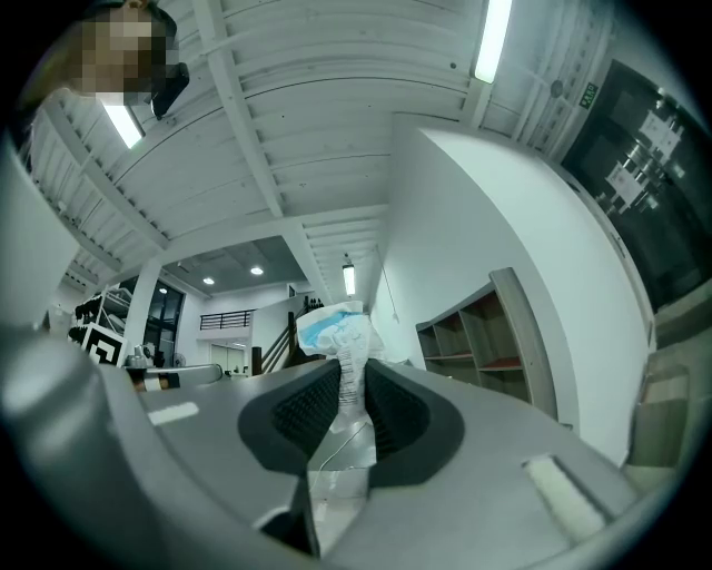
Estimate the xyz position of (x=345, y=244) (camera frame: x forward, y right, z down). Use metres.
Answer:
(2.634, -0.184, -0.574)

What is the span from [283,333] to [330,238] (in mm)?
3269

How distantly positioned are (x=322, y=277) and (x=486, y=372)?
3.046 metres

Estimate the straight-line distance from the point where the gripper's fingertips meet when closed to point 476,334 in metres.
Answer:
0.776

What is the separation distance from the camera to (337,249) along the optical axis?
2.727m

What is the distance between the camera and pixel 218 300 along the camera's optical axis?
7.249 meters

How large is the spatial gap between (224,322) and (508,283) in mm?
9711

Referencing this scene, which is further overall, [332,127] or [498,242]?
[332,127]

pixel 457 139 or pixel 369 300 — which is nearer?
pixel 457 139

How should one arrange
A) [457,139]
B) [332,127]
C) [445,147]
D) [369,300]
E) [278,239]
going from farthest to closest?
[278,239], [369,300], [332,127], [457,139], [445,147]

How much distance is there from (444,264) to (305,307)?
269.14 inches

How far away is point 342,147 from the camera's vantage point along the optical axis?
4.358 feet

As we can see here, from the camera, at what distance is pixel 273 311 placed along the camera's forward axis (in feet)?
13.534

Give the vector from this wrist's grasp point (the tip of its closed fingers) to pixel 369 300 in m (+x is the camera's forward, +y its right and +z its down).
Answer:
(4.494, 0.366, 0.492)

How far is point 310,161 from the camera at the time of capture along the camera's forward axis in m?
1.406

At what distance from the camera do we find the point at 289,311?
17.528ft

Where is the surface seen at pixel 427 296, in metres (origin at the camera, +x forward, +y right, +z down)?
(1.273, 0.564, 0.130)

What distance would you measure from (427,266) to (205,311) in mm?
10461

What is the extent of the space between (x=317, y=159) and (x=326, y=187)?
1.093 feet

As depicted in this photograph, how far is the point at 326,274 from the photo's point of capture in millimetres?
3353

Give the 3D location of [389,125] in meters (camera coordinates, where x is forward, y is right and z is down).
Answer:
(1.179, 0.298, -1.401)

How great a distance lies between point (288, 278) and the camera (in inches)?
308.91

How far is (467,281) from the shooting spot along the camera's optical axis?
0.787 meters

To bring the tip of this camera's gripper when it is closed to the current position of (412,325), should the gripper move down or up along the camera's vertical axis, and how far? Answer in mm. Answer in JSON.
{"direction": "down", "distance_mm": 426}

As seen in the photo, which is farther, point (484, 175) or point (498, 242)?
point (484, 175)

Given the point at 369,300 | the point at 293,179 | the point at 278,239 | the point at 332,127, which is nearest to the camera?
the point at 332,127

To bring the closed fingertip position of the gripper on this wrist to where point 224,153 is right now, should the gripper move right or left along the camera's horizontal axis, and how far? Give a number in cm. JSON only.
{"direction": "left", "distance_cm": 122.4}
